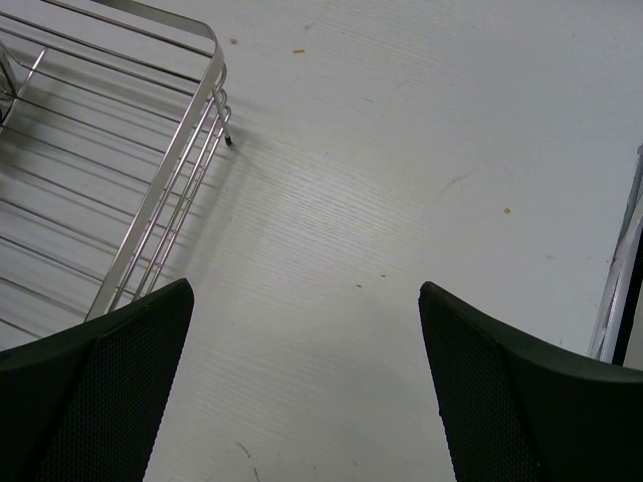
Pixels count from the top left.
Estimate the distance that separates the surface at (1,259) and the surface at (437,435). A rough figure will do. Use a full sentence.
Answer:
The vector from the surface at (1,259) to the surface at (437,435) has a length of 414 mm.
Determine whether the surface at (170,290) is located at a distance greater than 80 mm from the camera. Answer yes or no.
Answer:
Yes.
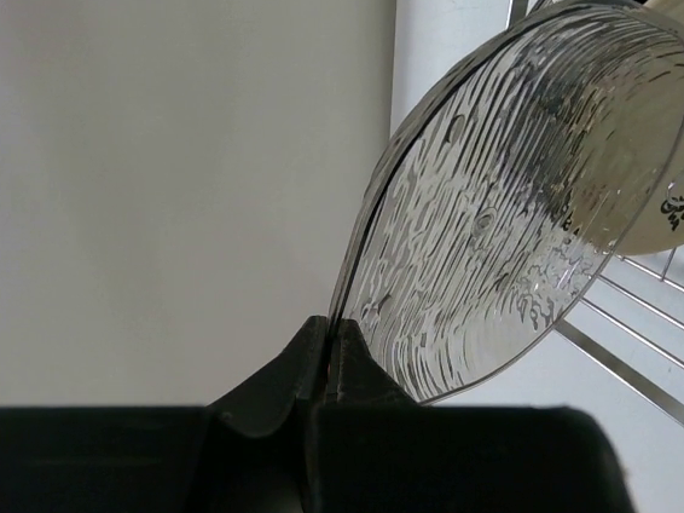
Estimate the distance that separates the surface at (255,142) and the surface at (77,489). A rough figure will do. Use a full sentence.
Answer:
The vector from the surface at (255,142) to the surface at (77,489) has a length of 537 mm.
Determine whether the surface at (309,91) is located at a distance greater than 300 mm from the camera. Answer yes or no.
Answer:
Yes.
